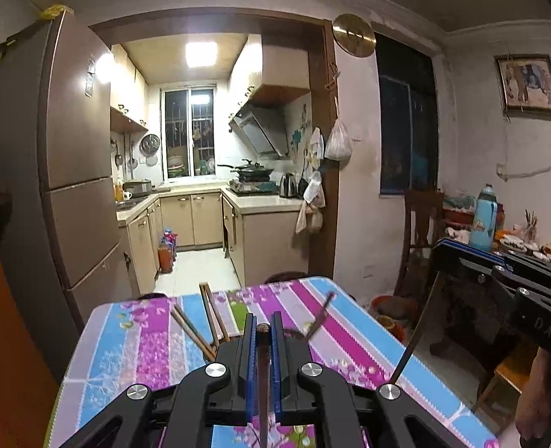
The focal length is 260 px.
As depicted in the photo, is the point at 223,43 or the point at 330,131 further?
the point at 223,43

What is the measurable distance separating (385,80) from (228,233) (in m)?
2.07

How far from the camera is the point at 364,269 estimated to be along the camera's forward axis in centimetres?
183.6

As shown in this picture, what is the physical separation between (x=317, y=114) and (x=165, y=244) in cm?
204.3

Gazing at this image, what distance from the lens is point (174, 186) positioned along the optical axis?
3224 mm

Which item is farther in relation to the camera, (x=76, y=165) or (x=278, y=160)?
(x=278, y=160)

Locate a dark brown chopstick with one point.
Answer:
(263, 406)

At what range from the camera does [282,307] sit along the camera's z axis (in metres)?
0.68

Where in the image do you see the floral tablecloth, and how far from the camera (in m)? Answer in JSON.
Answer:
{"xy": [138, 343], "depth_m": 0.488}

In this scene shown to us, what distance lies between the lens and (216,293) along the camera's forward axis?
0.74 metres

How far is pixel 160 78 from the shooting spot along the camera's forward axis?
2.73m

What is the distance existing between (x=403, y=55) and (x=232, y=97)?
194.0 cm

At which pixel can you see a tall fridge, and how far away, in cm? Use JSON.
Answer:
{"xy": [67, 177], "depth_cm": 67.8}

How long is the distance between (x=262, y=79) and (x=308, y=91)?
1.273ft

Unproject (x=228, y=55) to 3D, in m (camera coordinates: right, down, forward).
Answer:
(-0.480, -1.869, 2.332)

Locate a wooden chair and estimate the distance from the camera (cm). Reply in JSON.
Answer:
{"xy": [420, 227], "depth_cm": 185.4}

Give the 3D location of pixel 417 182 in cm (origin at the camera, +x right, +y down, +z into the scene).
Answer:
(123.2, -38.5, 196.6)

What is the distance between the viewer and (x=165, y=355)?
1.529ft

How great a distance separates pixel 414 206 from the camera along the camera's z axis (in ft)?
6.00

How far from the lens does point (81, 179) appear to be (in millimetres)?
782

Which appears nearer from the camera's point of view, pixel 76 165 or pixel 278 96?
pixel 76 165
